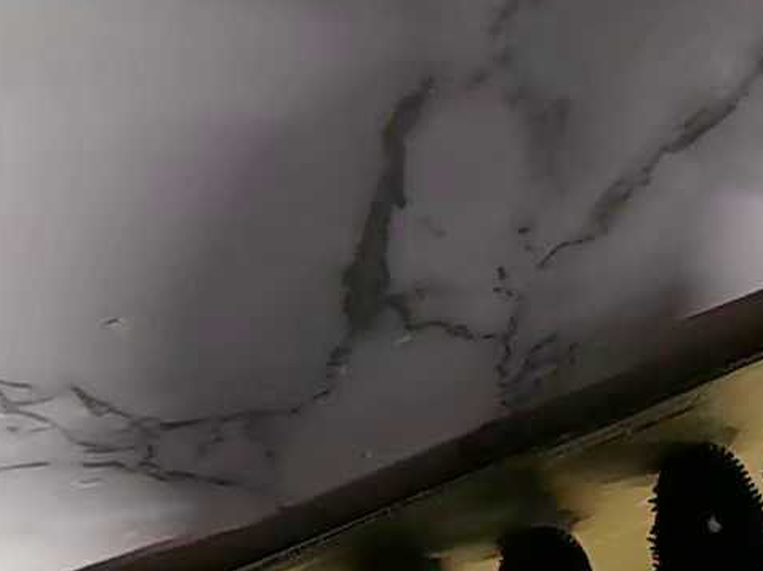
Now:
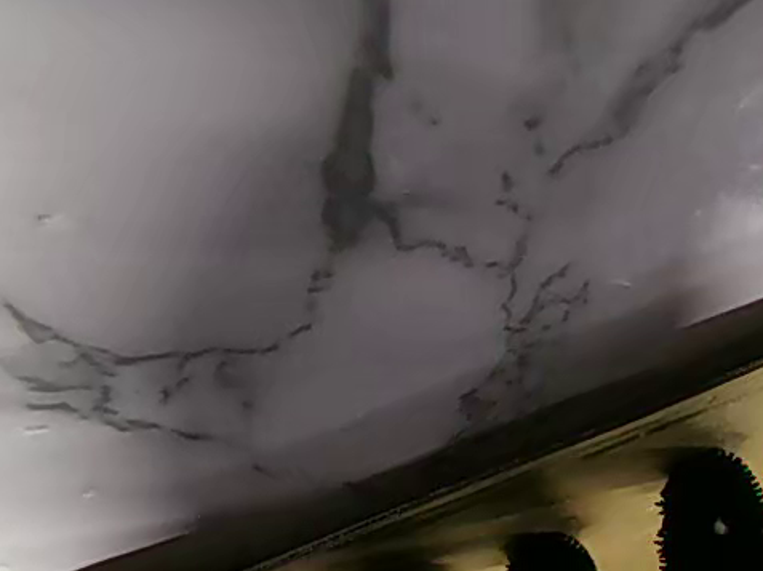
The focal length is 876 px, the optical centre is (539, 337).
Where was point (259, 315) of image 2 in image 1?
[285, 385]
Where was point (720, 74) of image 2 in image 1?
[687, 182]
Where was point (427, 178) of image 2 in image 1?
[434, 273]
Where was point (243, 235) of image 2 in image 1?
[275, 326]
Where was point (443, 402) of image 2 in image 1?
[444, 445]
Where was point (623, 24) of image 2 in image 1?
[601, 153]
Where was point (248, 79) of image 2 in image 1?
[286, 212]
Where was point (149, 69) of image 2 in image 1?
[205, 211]
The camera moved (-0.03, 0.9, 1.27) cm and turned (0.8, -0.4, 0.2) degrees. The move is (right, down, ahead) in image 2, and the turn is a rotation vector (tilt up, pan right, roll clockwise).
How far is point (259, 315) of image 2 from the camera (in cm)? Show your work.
In image 1: (285, 385)
Lens distortion: small
With the camera's turn undone = (285, 385) rotated by (-0.8, 0.4, -0.2) degrees = (292, 398)
Shift in y = 398 - 315 = 83 px
Pixels from centre = 398 - 337 = 61 px
Depth = (focal length × move down - pixels from centre × move ahead) / shift = (876 × 0.9 - 61 × 1.27) / 83 = (788.4 - 77.47) / 83 = 710.93 / 83 = 8.6 cm
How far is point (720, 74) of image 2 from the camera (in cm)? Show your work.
In image 1: (687, 182)
Lens distortion: small
With the camera's turn undone = (687, 182) rotated by (-0.8, 0.4, -0.2) degrees = (692, 194)
Shift in y = 194 - 74 = 120 px
Pixels from centre = 194 - 337 = -143 px
Depth = (focal length × move down - pixels from centre × move ahead) / shift = (876 × 0.9 - (-143) × 1.27) / 120 = (788.4 - (-181.61)) / 120 = 970.01 / 120 = 8.1 cm
